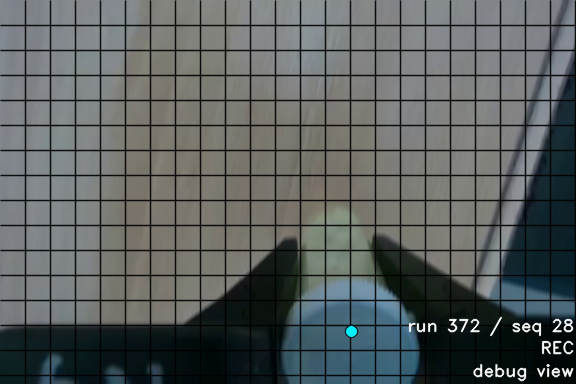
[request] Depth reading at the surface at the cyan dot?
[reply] That's 5.9 cm.
